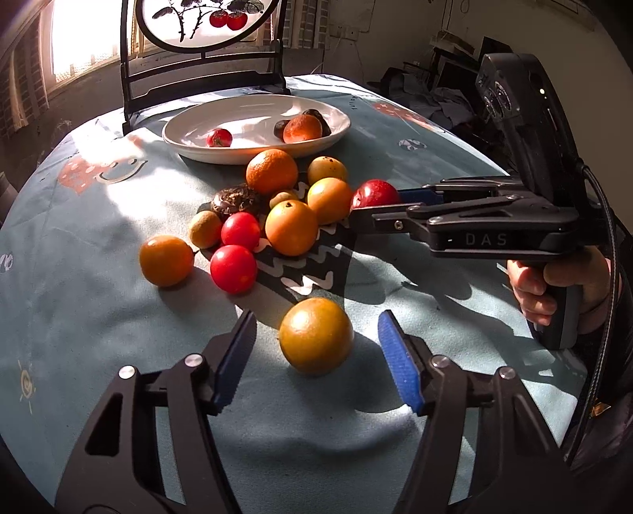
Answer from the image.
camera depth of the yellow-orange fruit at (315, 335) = 4.2 inches
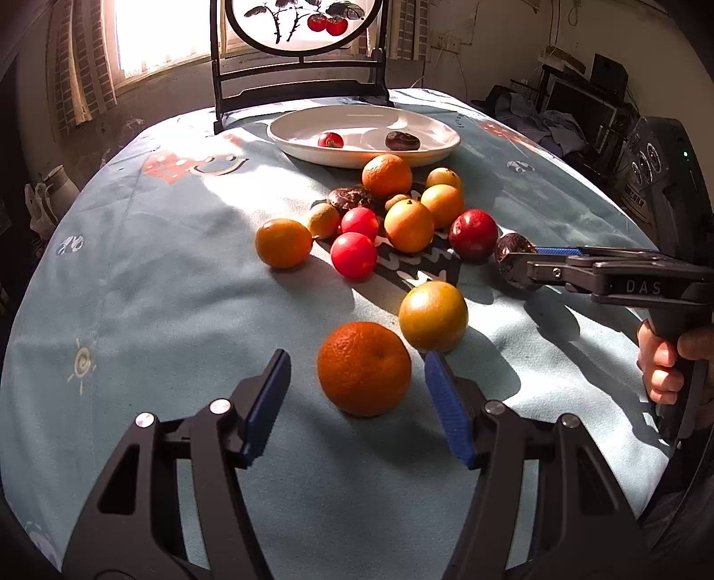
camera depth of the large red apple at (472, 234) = 7.2 inches
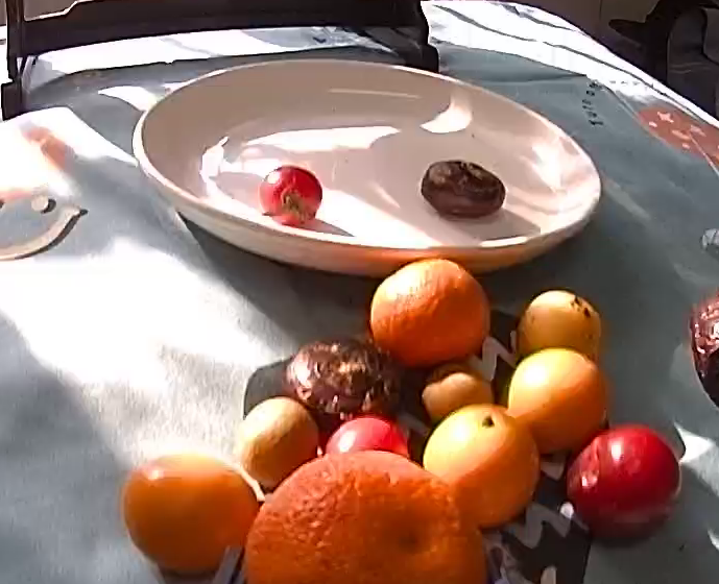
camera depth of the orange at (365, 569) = 3.6 inches
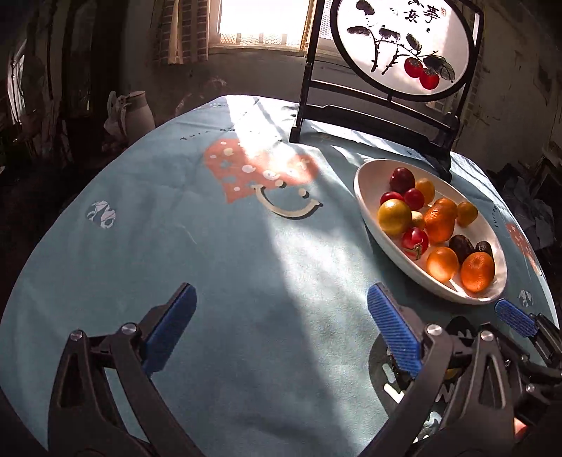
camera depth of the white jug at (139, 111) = 24.5 inches
